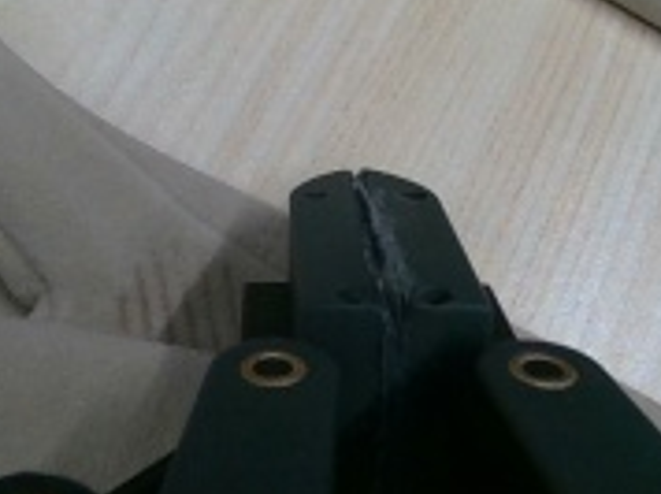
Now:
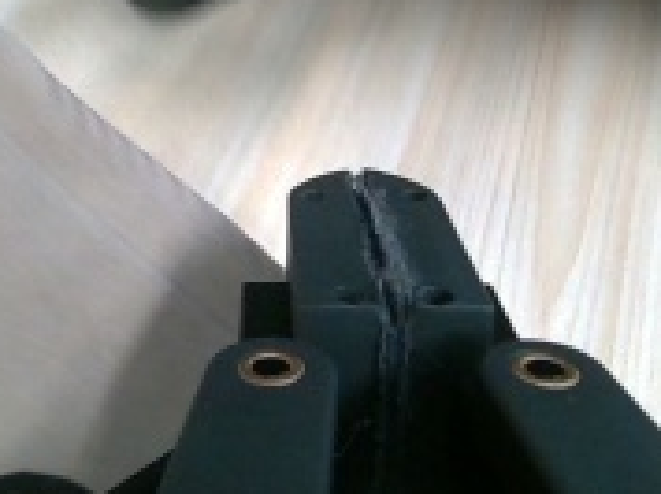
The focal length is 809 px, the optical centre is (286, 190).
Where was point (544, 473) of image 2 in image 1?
on the gripper
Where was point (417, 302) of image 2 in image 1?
on the gripper
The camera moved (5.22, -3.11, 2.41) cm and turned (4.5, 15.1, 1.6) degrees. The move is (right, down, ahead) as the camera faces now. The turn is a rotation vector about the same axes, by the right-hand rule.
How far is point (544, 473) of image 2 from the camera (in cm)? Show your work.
Match in image 1: it moves with the camera, so can't triangulate
Depth by eye ≈ 5.9 cm
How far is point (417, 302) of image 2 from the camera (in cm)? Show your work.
Match in image 1: it moves with the camera, so can't triangulate
Depth by eye ≈ 7.9 cm
